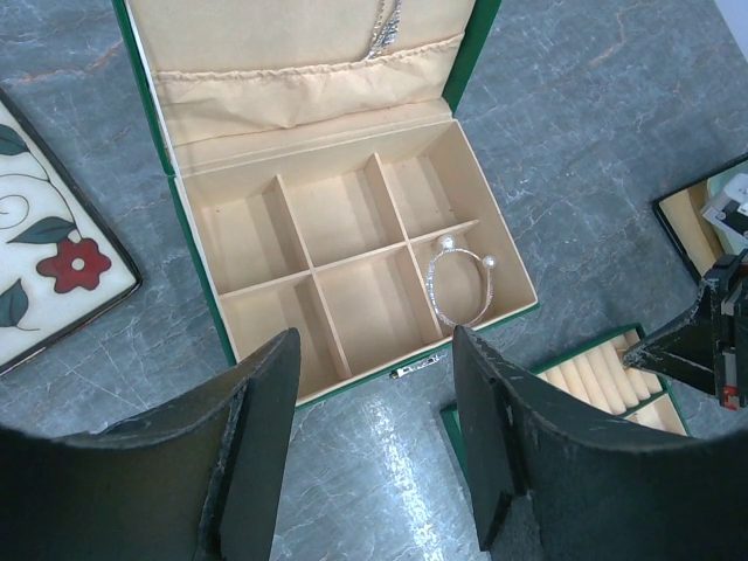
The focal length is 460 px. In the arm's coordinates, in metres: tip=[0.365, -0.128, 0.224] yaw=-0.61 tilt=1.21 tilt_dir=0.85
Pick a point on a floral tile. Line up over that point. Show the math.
Floral tile: at (66, 269)
Going straight down, the gripper lands at: (299, 392)
Error right in the picture ≈ -0.161 m
Error up in the picture ≈ 0.075 m
Picture right, in the arm's axes = (cos(yaw), sin(yaw)) = (cos(-0.61), sin(-0.61)) = (0.820, -0.573)
Picture up, in the arm's axes = (-sin(yaw), cos(yaw)) = (0.573, 0.820)
Move = error right × picture right + error up × picture up = -0.161 × (0.820, -0.573) + 0.075 × (0.573, 0.820) = (-0.089, 0.154) m
New position = tip + move = (0.365, -0.128) + (-0.089, 0.154) = (0.276, 0.026) m
Length of the move = √((-0.089)² + 0.154²) = 0.178 m
Already lined up (within 0.02 m)? 0.178 ≥ 0.02, so no
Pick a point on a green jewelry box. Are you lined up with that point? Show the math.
Green jewelry box: at (320, 164)
Going straight down, the gripper lands at: (299, 392)
Error right in the picture ≈ 0.004 m
Error up in the picture ≈ 0.171 m
Picture right, in the arm's axes = (cos(yaw), sin(yaw)) = (cos(-0.61), sin(-0.61)) = (0.820, -0.573)
Picture up, in the arm's axes = (-sin(yaw), cos(yaw)) = (0.573, 0.820)
Move = error right × picture right + error up × picture up = 0.004 × (0.820, -0.573) + 0.171 × (0.573, 0.820) = (0.101, 0.138) m
New position = tip + move = (0.365, -0.128) + (0.101, 0.138) = (0.466, 0.010) m
Length of the move = √(0.101² + 0.138²) = 0.171 m
Lined up (within 0.02 m)? 0.171 ≥ 0.02, so no
